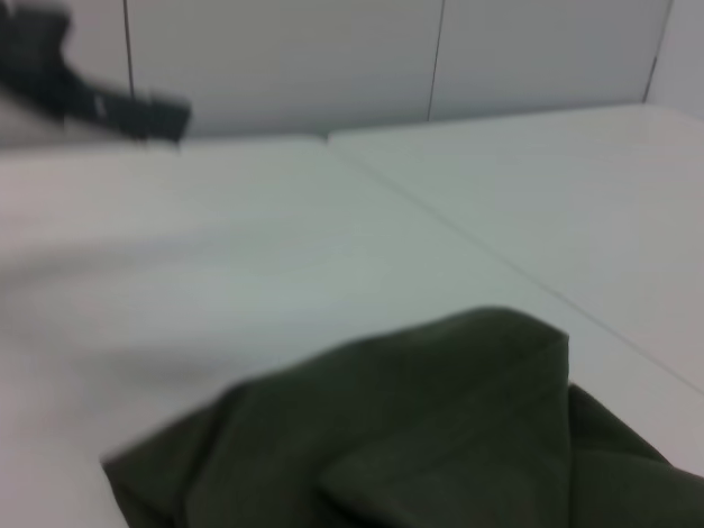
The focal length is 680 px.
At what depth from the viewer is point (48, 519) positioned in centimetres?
30.5

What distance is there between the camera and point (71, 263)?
53.4 cm

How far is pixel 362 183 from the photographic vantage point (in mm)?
735

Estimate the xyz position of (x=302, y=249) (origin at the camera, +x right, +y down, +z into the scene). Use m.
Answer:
(-0.042, -0.012, 0.578)

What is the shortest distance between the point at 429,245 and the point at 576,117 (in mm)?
557

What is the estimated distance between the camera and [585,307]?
20.07 inches

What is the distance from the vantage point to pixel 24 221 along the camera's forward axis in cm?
60.0

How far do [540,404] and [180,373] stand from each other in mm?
209

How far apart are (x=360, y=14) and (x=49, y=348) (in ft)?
1.971

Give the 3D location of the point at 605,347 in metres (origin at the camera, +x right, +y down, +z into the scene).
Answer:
(0.172, 0.057, 0.461)

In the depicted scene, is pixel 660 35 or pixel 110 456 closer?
pixel 110 456

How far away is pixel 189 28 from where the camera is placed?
775 mm

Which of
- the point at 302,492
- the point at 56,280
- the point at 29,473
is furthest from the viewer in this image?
the point at 56,280

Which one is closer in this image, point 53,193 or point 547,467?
point 547,467

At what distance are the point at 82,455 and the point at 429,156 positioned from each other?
588 mm

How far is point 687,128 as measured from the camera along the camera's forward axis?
997 millimetres

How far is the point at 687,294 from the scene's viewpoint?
53.5cm

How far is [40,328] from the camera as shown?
0.447 metres

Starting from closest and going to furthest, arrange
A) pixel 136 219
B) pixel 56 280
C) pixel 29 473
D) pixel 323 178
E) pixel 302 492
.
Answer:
pixel 302 492
pixel 29 473
pixel 56 280
pixel 136 219
pixel 323 178

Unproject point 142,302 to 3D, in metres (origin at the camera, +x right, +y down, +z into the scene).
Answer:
(-0.148, 0.027, 0.483)

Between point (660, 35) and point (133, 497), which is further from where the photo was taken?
point (660, 35)

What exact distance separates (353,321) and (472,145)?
48.4 cm

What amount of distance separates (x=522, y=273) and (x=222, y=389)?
27.5 cm
